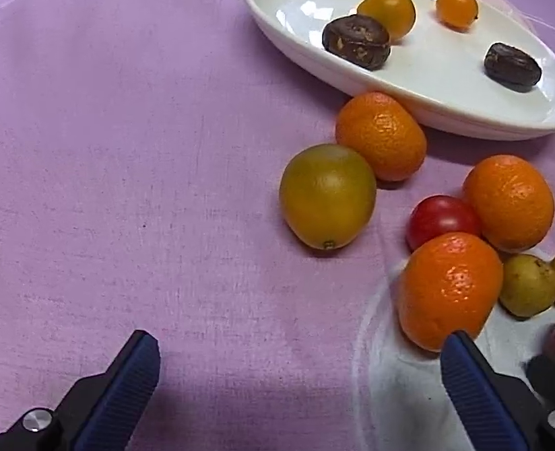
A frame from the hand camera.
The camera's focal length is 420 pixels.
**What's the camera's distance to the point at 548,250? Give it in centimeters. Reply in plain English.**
From the viewpoint of this photo, the point at 548,250 is 18.0 centimeters away.

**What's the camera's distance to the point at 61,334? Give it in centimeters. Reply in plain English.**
From the viewpoint of this photo, the point at 61,334 is 12.8 centimeters away.

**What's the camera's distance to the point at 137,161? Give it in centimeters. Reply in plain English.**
From the viewpoint of this photo, the point at 137,161 is 17.9 centimeters away.

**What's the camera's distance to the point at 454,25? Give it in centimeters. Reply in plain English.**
From the viewpoint of this photo, the point at 454,25 is 30.4 centimeters away.

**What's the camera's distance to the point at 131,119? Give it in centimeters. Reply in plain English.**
From the viewpoint of this photo, the point at 131,119 is 19.5 centimeters away.

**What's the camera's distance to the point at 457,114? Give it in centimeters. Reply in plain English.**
From the viewpoint of this photo, the point at 457,114 is 17.5 centimeters away.

